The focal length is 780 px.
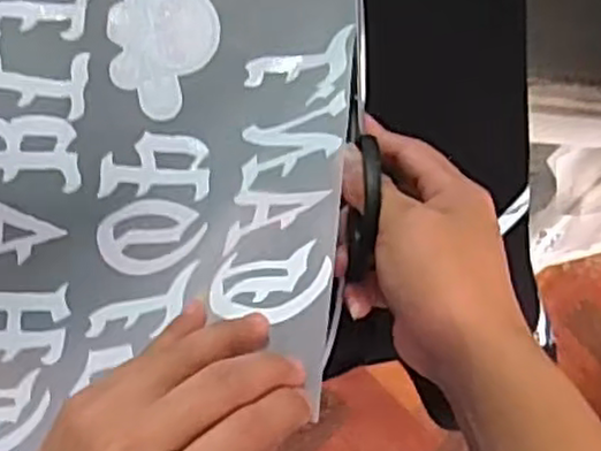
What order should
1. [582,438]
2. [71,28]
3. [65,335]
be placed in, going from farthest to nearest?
1. [71,28]
2. [65,335]
3. [582,438]

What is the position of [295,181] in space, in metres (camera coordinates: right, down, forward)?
(-0.004, -0.022, 0.413)

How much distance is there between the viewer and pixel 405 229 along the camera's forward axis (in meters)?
0.368

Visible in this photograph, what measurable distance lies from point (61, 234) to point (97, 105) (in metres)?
0.078

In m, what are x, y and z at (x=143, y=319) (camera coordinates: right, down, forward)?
(-0.082, 0.049, 0.396)

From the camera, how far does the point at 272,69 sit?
1.528ft

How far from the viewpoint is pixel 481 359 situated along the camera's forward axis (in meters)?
0.356

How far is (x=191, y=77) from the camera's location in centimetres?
46.1

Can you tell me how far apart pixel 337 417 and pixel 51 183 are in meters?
0.966

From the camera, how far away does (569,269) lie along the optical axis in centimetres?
143.9

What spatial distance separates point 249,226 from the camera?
40.3 centimetres

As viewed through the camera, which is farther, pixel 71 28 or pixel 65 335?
pixel 71 28

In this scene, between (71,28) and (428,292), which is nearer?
(428,292)

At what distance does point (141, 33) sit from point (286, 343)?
8.62 inches

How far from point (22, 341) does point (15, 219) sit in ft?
0.225

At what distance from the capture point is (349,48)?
1.520ft

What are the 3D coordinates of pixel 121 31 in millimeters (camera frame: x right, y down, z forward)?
(-105, -112, 455)

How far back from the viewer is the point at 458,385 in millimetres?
369

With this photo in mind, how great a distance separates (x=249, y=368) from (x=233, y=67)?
0.232 m

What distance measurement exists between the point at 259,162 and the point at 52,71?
13.0 cm

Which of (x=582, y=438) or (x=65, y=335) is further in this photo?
(x=65, y=335)

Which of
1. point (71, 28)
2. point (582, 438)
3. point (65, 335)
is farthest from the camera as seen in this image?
point (71, 28)

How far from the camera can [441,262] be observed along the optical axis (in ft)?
1.186
